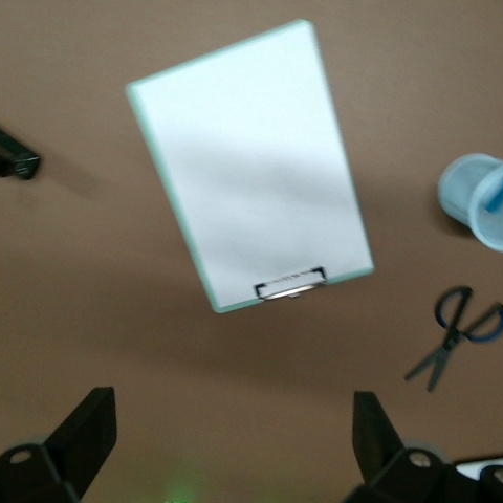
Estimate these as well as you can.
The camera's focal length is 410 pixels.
camera frame is x right, y down, z forward. where is the scissors, in cm?
(26.1, 11.2, 54.9)
